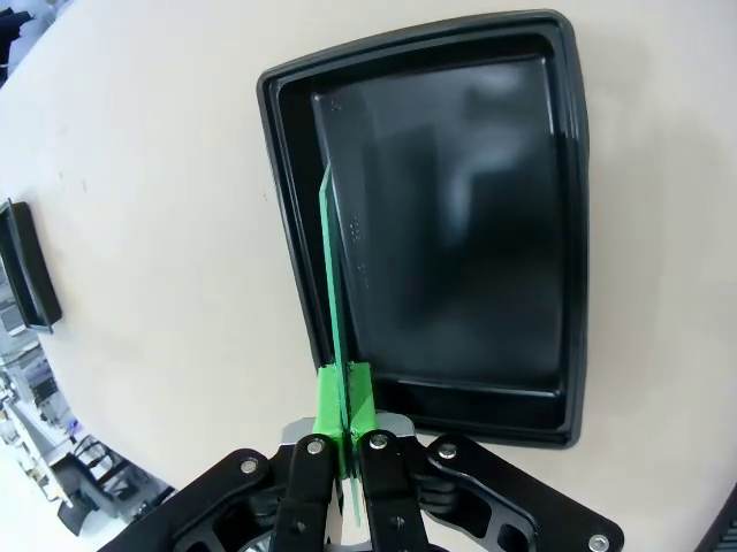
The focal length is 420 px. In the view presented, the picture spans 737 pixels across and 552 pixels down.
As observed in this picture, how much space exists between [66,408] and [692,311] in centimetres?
312.1

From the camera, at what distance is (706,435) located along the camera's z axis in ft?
0.541

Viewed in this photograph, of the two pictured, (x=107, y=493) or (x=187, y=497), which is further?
(x=107, y=493)

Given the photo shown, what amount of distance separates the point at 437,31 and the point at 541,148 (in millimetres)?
65

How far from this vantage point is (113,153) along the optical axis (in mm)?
283

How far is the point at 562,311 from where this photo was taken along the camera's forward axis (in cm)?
18.0

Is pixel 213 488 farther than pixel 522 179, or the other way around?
pixel 522 179

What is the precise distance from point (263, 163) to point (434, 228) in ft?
0.344

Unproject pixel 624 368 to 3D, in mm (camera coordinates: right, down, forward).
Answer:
(126, 41, 177)

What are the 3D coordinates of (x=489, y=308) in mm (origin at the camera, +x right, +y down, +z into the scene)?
(58, 11, 197)

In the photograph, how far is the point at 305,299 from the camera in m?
0.205

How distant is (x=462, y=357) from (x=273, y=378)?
14.3 centimetres

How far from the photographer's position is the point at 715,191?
0.131m

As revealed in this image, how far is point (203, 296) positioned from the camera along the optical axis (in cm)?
28.9

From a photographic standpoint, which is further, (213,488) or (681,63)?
(681,63)

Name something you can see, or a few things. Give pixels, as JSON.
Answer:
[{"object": "green BCB", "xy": [334, 276]}]

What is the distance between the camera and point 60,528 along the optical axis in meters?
2.354

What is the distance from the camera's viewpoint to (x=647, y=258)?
0.156 metres
